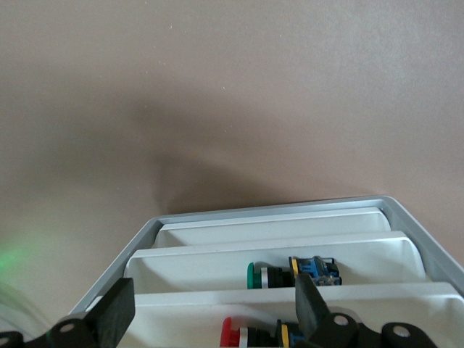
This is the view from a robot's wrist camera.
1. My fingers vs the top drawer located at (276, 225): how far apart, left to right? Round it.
Right: 0.06 metres.
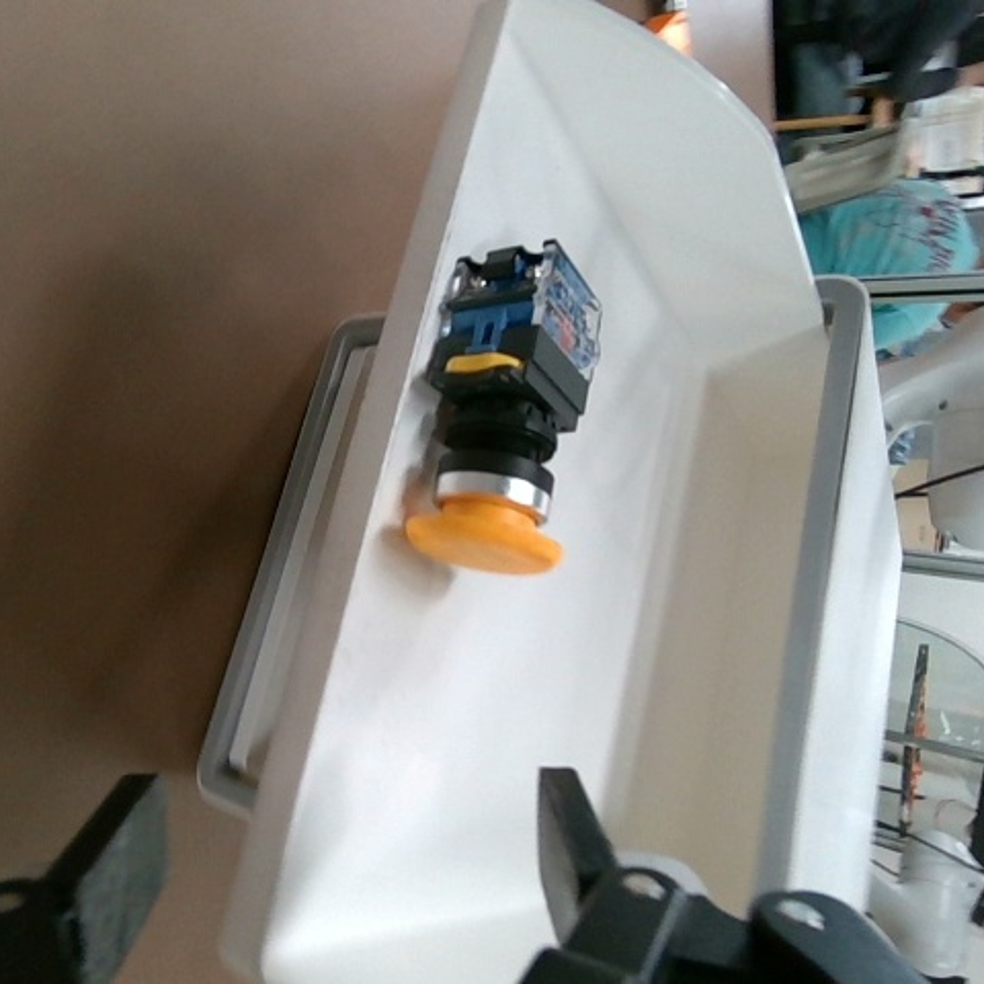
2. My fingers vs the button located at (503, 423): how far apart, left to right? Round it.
Right: 0.04 metres.
